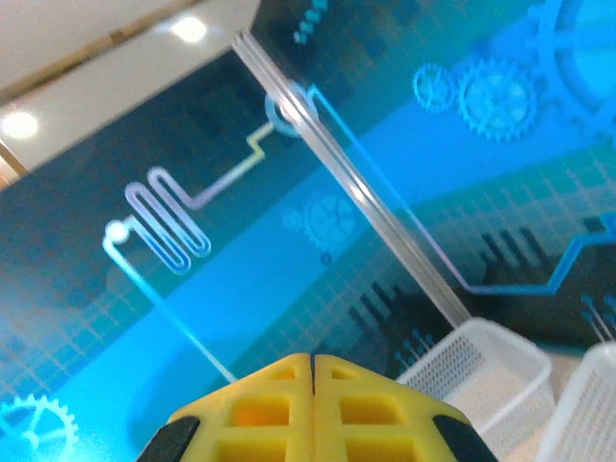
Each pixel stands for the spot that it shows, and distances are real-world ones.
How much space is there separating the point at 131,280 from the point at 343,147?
1.761ft

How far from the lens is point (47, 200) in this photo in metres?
0.69

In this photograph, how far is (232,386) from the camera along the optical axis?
0.07 m

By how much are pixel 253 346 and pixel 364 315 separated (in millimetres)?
271

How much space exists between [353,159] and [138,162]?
0.47 meters

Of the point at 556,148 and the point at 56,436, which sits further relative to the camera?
the point at 56,436

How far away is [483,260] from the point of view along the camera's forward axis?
789 millimetres

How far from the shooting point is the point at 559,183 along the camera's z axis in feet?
1.83

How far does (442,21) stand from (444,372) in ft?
2.32

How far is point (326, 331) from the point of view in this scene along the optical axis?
85.4cm

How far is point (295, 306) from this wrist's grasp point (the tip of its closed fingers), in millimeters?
754

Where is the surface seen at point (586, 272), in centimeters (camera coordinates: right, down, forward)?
(46.3, 6.3, 62.3)

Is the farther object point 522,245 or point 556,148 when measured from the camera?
point 522,245

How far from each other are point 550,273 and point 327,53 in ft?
1.92

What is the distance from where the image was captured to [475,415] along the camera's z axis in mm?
766

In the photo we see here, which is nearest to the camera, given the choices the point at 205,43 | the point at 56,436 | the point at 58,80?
the point at 56,436

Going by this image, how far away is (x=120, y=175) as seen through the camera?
0.74 meters

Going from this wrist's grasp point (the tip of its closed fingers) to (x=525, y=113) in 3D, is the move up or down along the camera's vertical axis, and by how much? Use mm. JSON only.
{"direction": "up", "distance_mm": 206}

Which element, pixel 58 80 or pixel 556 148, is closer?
pixel 556 148

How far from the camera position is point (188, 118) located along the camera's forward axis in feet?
2.63

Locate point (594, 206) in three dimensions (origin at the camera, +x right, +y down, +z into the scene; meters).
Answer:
(0.414, -0.041, 0.541)

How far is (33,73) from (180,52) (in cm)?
89.9

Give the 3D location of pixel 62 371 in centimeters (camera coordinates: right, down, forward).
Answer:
(-44.1, 24.3, 66.6)

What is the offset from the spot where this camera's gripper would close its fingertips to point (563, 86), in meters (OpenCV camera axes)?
(0.319, -0.222, 0.377)

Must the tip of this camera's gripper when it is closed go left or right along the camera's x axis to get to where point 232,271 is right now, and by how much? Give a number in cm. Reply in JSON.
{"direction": "left", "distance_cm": 16.3}

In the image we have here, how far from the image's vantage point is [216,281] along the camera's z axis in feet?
2.56

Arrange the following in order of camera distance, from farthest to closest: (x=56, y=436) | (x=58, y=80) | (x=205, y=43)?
1. (x=205, y=43)
2. (x=58, y=80)
3. (x=56, y=436)
